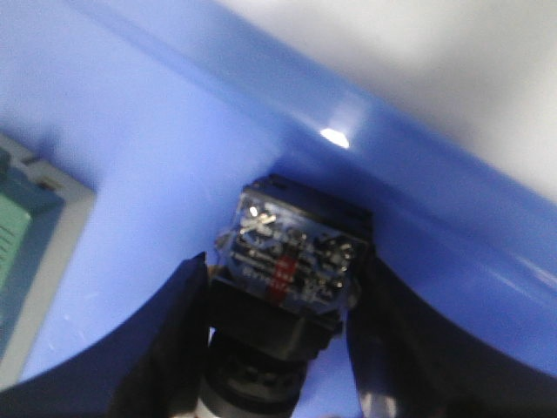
Straight-line distance, the surface at 217,125 to the button at 292,261 (meters)? Number only.
0.050

What is the depth value of the button at 292,261 (meters)? Number only.
0.105

Of the surface at 217,125 and the surface at 189,362, which has the smaller depth?
surface at 189,362

Which is closest to the camera between the surface at 536,245 and the surface at 422,396?
surface at 422,396

Next, the distance between the surface at 422,396 and the surface at 276,262. Report lengths in meters. Number only.
0.046

How far from the camera would you say the surface at 396,16 is (meters)? Number only.
0.116

Estimate how far from the lens the surface at 373,292 is. Report lengths in meters. Number only.
0.100

What's the straight distance from the surface at 396,16 over to the surface at 373,292 (meters)? Number only.
0.073

